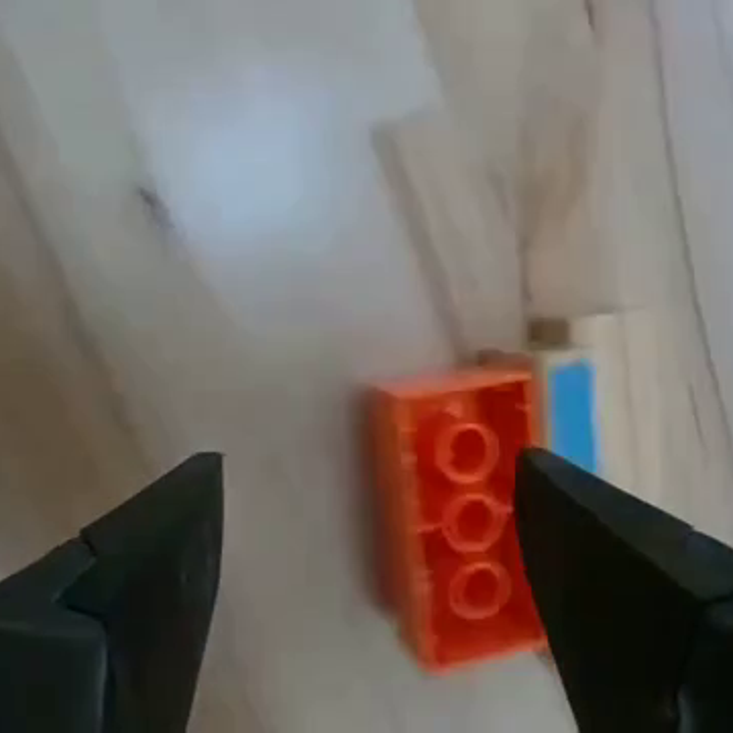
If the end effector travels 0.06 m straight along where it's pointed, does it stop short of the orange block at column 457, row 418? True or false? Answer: False
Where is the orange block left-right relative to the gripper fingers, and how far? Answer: Right by 0.025 m
